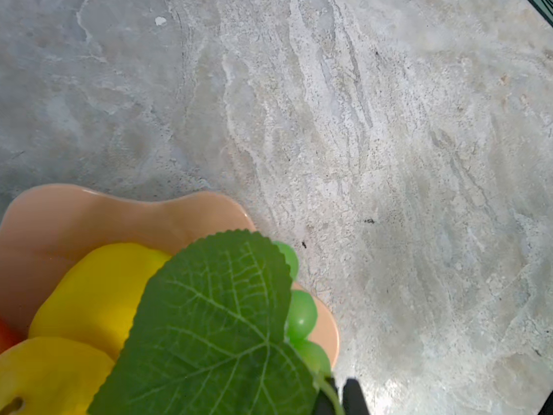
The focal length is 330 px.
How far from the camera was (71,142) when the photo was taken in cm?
28.2

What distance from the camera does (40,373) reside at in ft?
0.528

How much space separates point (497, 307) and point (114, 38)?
39.0 cm

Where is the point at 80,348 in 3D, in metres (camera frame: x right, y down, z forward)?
(-0.090, 0.062, 0.178)

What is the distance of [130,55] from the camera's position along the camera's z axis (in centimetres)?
29.5

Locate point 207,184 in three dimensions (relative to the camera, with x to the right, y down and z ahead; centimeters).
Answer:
(-5.2, -1.7, 27.9)

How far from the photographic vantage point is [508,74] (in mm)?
305

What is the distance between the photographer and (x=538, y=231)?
28.1 cm

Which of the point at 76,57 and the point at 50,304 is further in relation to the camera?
the point at 76,57

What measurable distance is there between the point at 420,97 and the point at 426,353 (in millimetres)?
217

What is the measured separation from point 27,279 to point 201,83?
6.80 inches

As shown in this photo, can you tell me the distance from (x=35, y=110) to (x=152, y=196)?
0.341 ft

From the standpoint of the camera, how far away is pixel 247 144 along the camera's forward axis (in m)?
0.286

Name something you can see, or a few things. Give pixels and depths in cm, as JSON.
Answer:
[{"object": "lemons", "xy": [94, 293], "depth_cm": 19.4}, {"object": "stem", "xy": [331, 394], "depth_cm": 8.3}]

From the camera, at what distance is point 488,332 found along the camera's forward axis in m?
0.266

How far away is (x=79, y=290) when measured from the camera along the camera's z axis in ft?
0.641

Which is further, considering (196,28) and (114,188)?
(196,28)
